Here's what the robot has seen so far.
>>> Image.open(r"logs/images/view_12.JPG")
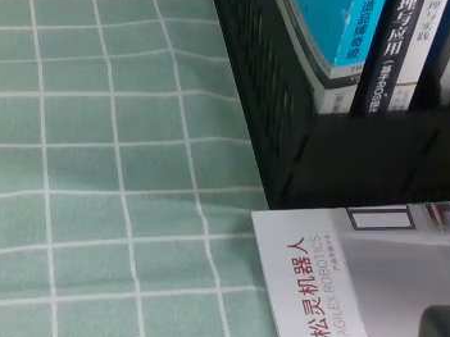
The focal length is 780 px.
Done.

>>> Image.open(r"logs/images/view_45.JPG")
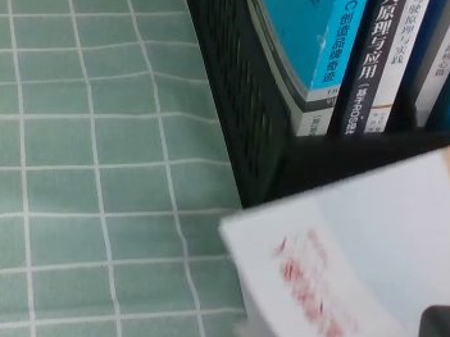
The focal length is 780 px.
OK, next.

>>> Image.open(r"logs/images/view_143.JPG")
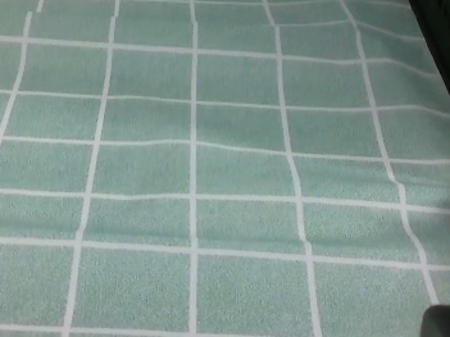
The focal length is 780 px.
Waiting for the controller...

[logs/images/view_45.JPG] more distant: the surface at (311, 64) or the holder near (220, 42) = holder near (220, 42)
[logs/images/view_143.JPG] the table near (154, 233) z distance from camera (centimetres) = 34.1
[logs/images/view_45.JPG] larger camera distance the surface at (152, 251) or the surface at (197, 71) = surface at (197, 71)
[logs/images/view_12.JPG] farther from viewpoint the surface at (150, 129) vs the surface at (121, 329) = surface at (150, 129)
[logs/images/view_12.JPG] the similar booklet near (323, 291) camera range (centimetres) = 47.3
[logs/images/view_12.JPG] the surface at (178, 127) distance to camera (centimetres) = 54.8
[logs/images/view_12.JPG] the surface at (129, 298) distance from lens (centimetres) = 45.4
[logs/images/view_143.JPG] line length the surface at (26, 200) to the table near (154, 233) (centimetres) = 6.2
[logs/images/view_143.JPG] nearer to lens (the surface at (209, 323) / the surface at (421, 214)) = surface at (209, 323)
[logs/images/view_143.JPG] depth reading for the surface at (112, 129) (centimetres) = 40.0
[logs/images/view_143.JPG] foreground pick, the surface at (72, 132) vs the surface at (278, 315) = surface at (278, 315)
